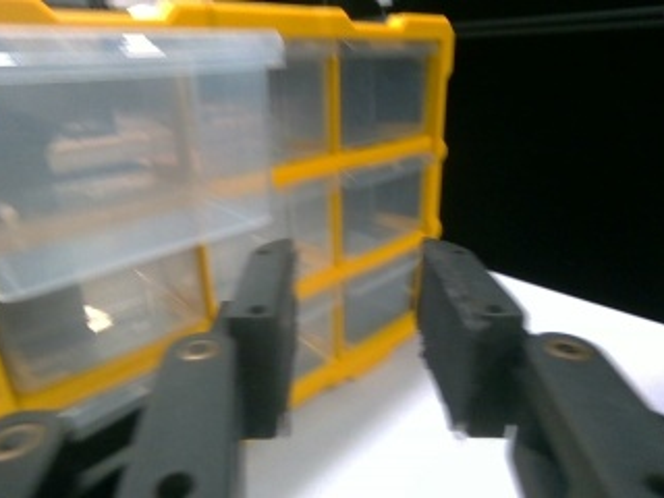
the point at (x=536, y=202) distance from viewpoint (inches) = 45
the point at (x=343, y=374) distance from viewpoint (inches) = 16
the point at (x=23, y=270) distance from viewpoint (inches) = 6
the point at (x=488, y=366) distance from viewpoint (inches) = 3
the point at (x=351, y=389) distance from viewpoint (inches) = 16
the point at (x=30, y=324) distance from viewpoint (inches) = 9
